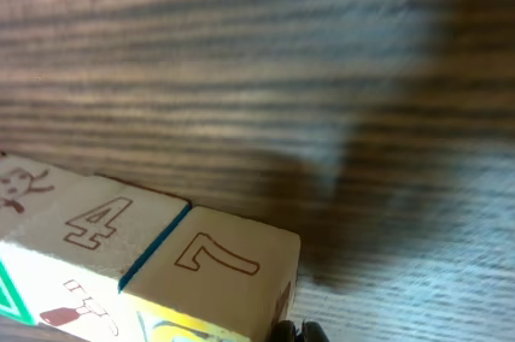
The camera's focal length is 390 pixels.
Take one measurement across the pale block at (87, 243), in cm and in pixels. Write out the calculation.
Physical span ≈ 3.9 cm
Endpoints: (58, 327), (110, 179)
Span in the image = √((110 - 58)² + (327 - 179)²) = 157 px
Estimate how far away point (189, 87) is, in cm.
8.0
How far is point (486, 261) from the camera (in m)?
0.082
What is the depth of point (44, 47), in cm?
8.6
